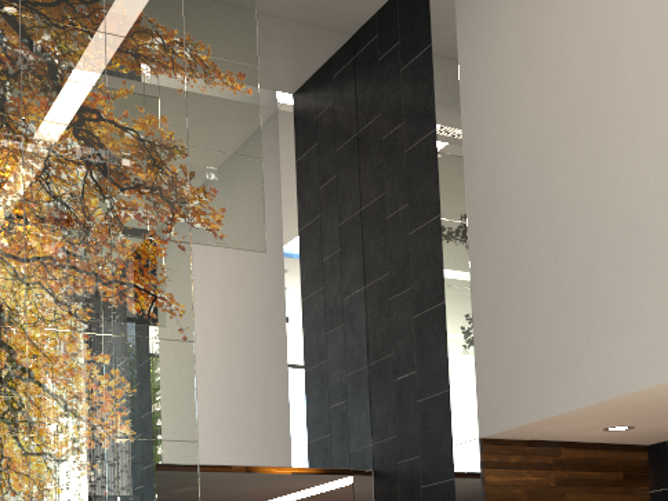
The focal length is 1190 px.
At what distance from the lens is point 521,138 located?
697 centimetres

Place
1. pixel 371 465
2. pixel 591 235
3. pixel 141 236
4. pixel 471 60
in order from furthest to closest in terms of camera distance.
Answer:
pixel 371 465 > pixel 471 60 > pixel 141 236 > pixel 591 235

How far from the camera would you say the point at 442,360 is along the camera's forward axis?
24.5ft

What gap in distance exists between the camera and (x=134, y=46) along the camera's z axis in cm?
725

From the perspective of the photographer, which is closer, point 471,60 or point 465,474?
point 465,474

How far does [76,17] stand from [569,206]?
289 centimetres

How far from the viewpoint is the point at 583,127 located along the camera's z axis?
21.1ft

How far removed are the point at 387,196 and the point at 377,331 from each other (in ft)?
2.98

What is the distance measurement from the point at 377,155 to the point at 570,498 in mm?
2811

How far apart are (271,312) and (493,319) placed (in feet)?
5.83

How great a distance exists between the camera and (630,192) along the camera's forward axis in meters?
6.01

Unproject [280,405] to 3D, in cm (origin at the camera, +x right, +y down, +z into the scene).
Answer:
(-36, 102, 798)

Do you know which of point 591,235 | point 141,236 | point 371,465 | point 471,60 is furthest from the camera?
point 371,465

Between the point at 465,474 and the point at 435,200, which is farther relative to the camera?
the point at 435,200

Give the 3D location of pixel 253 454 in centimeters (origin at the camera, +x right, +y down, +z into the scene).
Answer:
(-54, 132, 779)

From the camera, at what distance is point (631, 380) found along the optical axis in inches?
228

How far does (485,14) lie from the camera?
748 centimetres

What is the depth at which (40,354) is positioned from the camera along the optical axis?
21.2 ft

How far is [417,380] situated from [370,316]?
83 cm

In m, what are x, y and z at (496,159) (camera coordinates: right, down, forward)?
(0.95, -0.52, 7.18)

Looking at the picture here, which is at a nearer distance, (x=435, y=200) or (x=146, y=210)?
(x=146, y=210)

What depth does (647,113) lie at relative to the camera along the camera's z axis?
5.98 m

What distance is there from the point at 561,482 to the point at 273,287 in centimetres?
238
